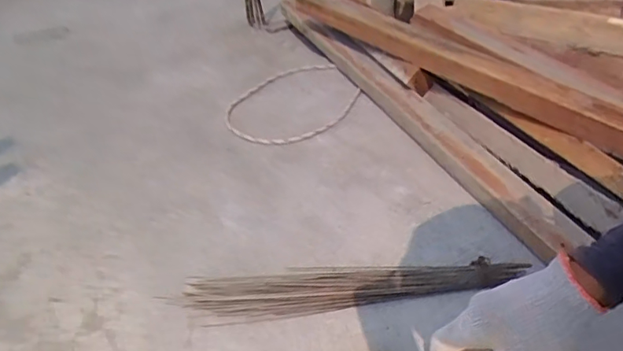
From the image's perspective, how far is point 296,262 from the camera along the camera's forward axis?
25.70 inches

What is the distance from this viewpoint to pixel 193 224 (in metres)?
0.73

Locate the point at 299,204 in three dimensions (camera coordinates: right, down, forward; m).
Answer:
(-0.018, 0.043, 0.753)

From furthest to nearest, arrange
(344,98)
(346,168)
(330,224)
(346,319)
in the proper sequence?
(344,98)
(346,168)
(330,224)
(346,319)

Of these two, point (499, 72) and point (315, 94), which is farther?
point (315, 94)

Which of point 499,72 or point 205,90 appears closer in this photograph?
point 499,72

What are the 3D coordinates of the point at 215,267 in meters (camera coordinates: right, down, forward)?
(-0.126, 0.121, 0.660)

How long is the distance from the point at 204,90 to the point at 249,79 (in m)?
0.10

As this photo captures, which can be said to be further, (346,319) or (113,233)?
(113,233)

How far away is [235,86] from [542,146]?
1.969ft

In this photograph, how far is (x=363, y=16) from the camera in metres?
1.02

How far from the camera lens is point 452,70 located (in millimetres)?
808

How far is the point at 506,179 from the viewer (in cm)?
71.1

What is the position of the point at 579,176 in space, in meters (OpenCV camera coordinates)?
(0.369, 0.002, 0.690)

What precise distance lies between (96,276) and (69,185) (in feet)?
0.76

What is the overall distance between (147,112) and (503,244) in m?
0.68

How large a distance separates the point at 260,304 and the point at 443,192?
333 mm

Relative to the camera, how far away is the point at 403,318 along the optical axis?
0.60 m

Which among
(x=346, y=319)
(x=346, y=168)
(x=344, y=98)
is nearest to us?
(x=346, y=319)

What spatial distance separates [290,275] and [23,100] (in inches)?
31.11

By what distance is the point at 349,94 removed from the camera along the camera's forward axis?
3.240 ft

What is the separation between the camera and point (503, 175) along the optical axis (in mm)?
720

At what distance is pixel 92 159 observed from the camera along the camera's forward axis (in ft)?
2.90
